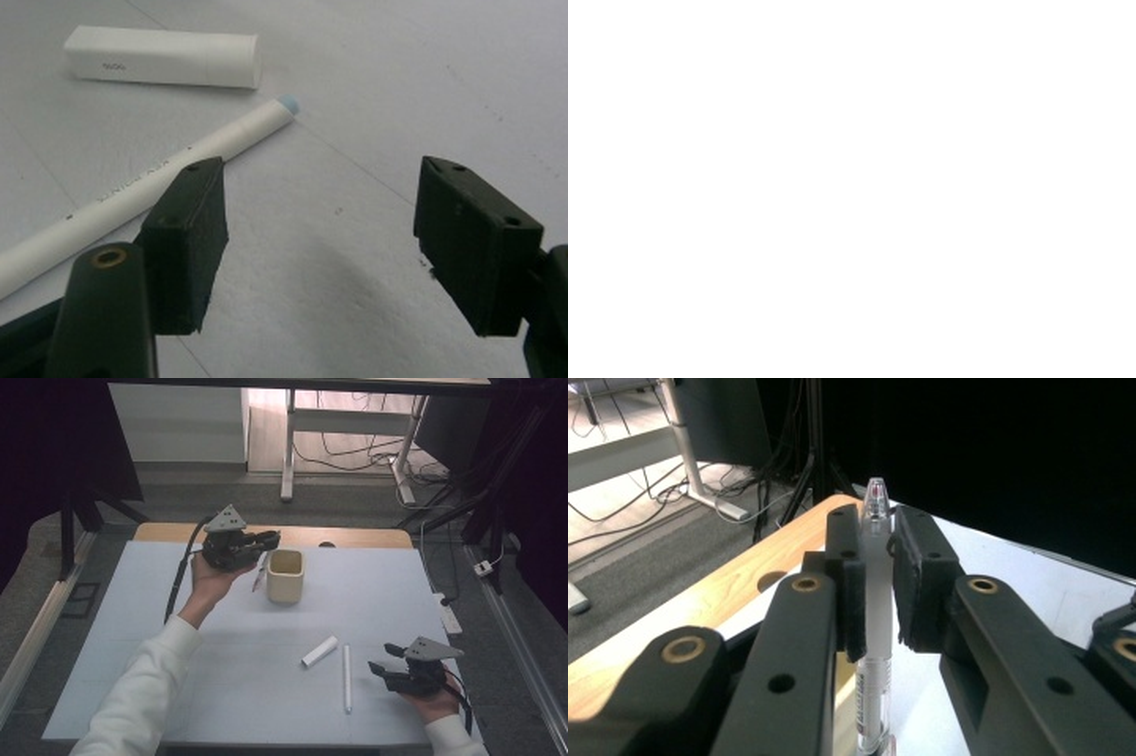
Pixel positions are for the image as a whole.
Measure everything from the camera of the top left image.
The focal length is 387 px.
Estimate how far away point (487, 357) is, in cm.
11.8
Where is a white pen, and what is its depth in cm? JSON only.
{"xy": [124, 194], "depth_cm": 13.7}
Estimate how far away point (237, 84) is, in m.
0.18
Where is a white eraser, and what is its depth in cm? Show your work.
Position in the image: (160, 57)
Edge pixels: (64, 52), (259, 62)
Apparent span = √((259 − 64)² + (62 − 52)²) = 195 px
Physical span ≈ 8.9 cm
Depth = focal length × physical span ÷ apparent span = 387 × 8.9 ÷ 195 = 17.7 cm
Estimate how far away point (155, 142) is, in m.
0.17
